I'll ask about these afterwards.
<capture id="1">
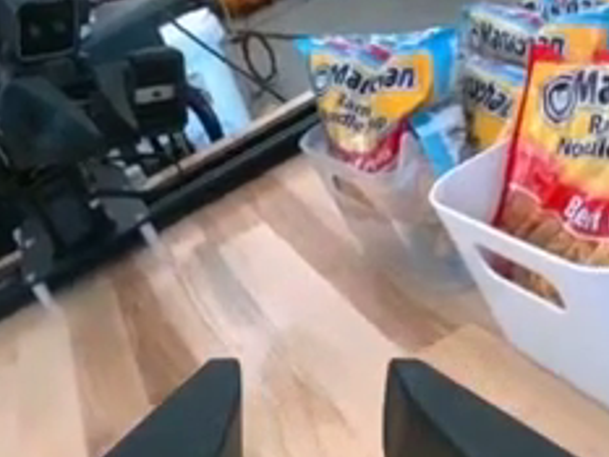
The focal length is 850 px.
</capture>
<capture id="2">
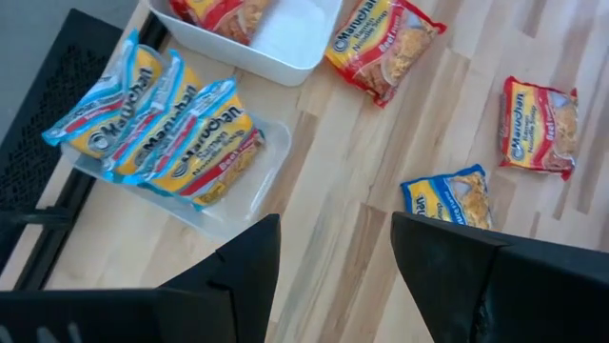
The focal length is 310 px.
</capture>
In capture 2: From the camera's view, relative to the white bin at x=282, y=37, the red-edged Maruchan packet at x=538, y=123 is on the right.
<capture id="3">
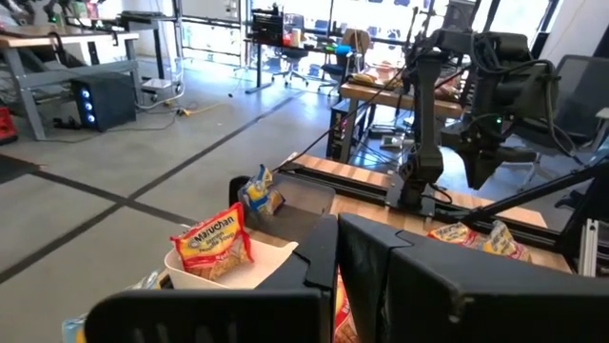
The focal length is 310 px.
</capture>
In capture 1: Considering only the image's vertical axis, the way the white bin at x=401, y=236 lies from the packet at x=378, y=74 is down.
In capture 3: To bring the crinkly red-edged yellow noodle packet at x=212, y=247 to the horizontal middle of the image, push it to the right.
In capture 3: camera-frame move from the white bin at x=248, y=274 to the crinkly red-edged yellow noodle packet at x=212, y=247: 2.1 inches to the left, 2.4 inches up and 1.7 inches back
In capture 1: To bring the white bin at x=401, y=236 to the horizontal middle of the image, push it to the left.
